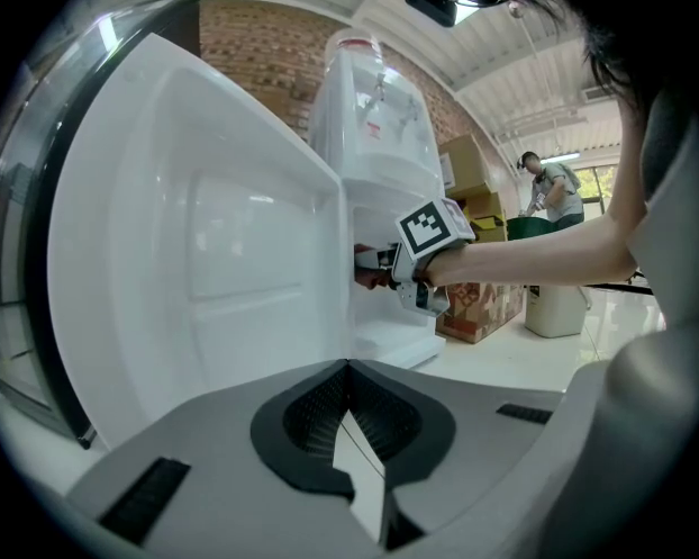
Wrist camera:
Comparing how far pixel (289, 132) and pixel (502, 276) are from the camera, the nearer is pixel (289, 132).
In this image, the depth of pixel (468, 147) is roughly 0.479 meters.
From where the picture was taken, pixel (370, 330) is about 0.467 meters away.
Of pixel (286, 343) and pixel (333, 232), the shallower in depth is pixel (286, 343).
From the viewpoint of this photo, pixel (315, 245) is 0.255 meters away.
